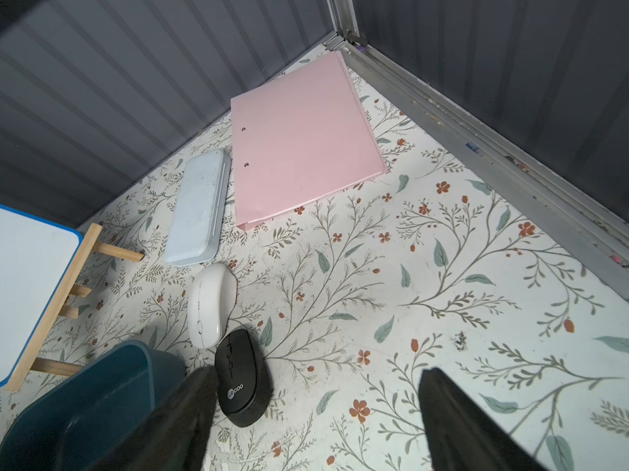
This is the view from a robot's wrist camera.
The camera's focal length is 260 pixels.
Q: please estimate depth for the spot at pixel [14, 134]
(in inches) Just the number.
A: 18.7
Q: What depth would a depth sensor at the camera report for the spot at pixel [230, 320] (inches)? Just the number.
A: 14.7
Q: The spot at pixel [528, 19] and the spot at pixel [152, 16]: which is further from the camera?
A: spot at pixel [152, 16]
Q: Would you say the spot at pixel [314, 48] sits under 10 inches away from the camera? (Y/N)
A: N
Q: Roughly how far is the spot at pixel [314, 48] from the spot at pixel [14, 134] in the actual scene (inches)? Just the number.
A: 23.1
